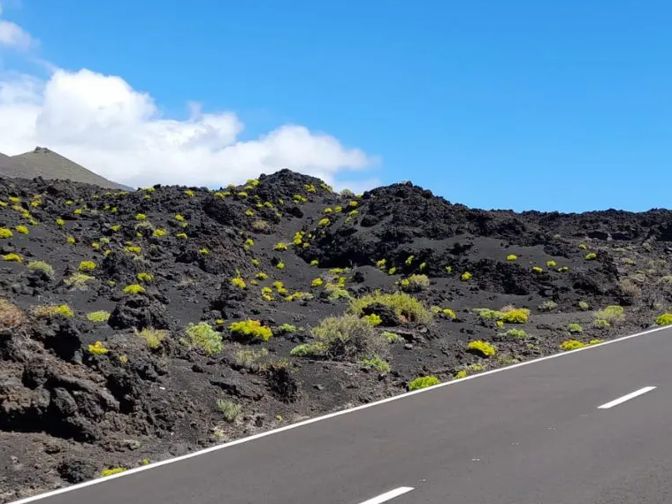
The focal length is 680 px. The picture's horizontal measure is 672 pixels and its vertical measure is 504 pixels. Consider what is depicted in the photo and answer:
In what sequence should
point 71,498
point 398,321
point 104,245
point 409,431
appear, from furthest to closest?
point 104,245, point 398,321, point 409,431, point 71,498

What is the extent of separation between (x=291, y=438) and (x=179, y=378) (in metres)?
4.01

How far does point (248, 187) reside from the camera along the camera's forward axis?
62809mm

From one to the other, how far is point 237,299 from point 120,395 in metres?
12.0

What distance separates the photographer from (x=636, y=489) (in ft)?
20.6

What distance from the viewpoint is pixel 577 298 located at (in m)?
29.6

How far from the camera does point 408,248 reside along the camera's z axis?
41502 millimetres

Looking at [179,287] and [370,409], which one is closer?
[370,409]

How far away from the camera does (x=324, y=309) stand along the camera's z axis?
86.0 ft

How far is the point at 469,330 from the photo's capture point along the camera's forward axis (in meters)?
20.6

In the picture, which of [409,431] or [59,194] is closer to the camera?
[409,431]

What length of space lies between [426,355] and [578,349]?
3.75 metres

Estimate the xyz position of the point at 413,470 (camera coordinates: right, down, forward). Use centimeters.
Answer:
(84, 237, 737)

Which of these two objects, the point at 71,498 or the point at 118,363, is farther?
the point at 118,363

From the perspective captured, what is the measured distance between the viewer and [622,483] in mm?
6495

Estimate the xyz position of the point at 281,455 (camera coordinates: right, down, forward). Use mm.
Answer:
(-669, 2512, 8423)

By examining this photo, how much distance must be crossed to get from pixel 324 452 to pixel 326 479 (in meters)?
1.19

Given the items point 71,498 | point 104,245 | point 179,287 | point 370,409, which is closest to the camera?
point 71,498

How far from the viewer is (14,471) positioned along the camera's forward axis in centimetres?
873

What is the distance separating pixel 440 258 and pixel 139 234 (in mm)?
18884

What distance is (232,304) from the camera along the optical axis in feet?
73.1

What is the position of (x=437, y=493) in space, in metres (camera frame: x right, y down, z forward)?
(0.97, 2.32, 6.53)

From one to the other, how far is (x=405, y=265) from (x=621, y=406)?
97.7ft
